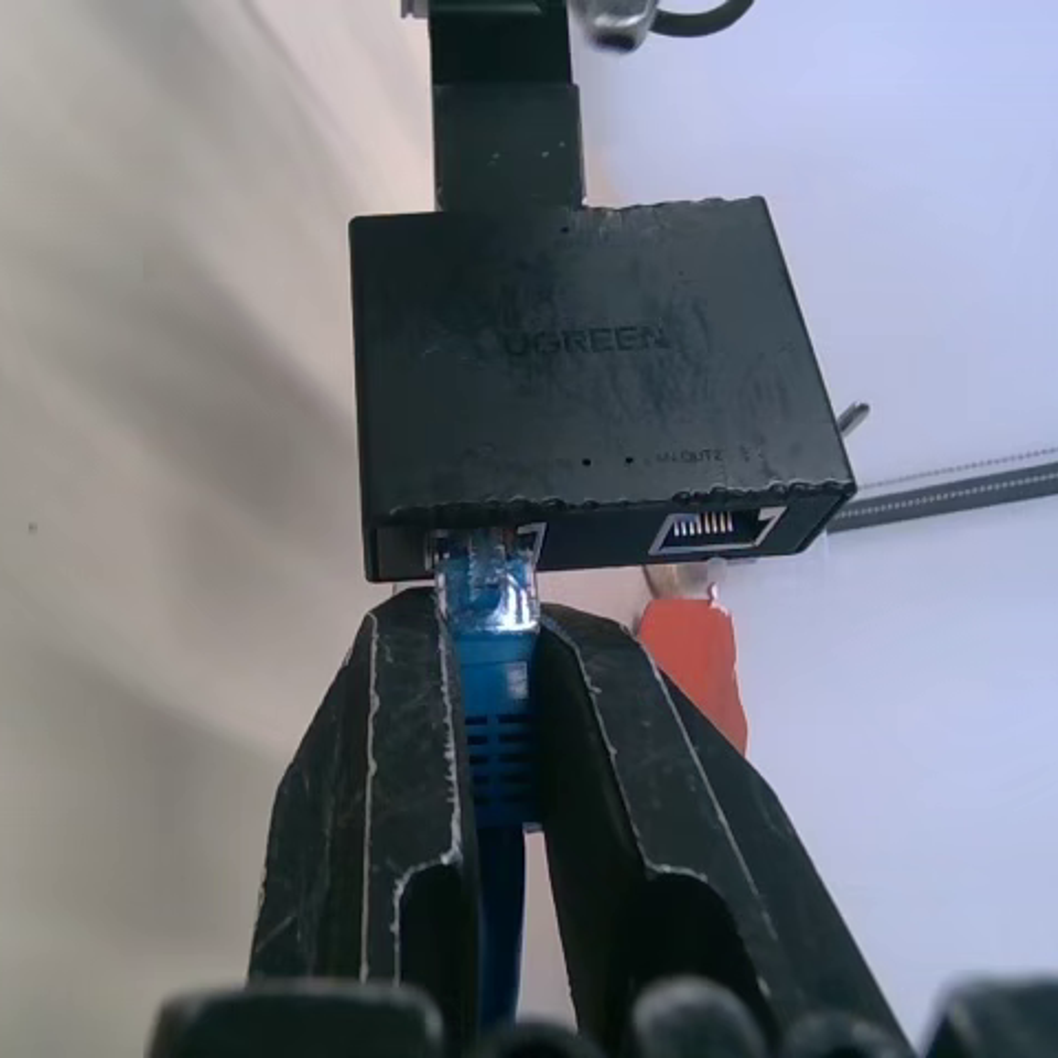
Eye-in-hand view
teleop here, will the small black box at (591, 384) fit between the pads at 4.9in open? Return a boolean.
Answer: True
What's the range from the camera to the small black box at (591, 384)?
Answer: 4.1in.
